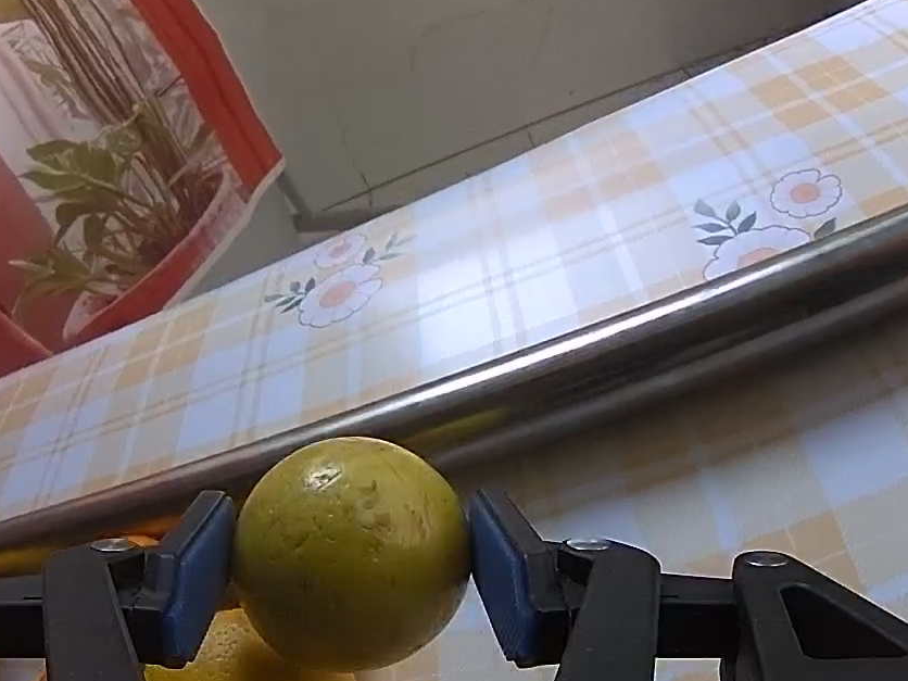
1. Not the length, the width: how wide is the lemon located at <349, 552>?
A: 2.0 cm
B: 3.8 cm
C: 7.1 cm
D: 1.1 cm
B
